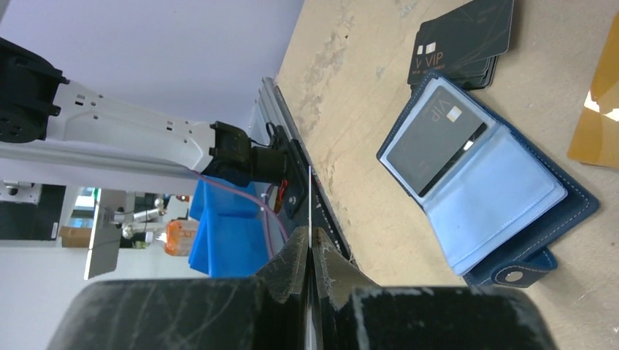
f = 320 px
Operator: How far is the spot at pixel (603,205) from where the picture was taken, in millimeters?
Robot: 179 millimeters
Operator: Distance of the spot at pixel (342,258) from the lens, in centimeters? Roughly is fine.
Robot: 10 centimeters
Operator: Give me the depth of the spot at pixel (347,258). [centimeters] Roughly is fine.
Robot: 39 centimeters
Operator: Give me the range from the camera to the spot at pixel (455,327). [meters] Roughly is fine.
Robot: 0.03 meters
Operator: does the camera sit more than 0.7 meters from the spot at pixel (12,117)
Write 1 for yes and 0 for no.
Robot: 0
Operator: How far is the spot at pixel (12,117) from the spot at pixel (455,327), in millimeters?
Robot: 458 millimeters
